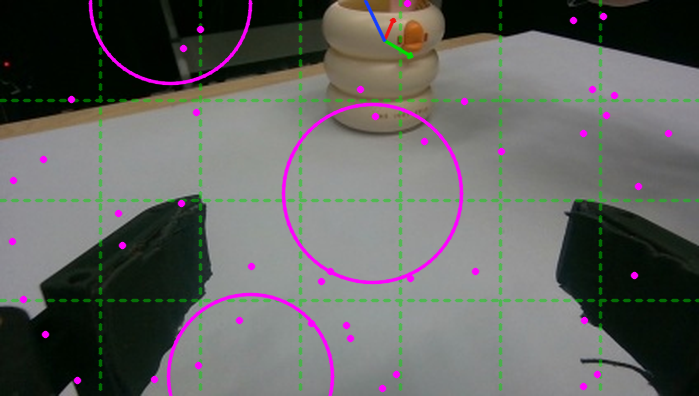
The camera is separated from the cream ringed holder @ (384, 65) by 28 centimeters.
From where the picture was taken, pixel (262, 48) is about 173 centimeters away.
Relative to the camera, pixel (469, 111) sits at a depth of 36 centimeters.
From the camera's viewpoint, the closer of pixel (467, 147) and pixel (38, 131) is pixel (467, 147).
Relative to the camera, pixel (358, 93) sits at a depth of 30 centimeters.
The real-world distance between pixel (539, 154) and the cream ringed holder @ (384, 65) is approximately 15 centimeters.
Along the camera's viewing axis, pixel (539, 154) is 30 centimeters out.
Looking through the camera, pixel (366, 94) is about 30 centimeters away.
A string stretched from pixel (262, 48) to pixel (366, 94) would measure 162 centimeters.
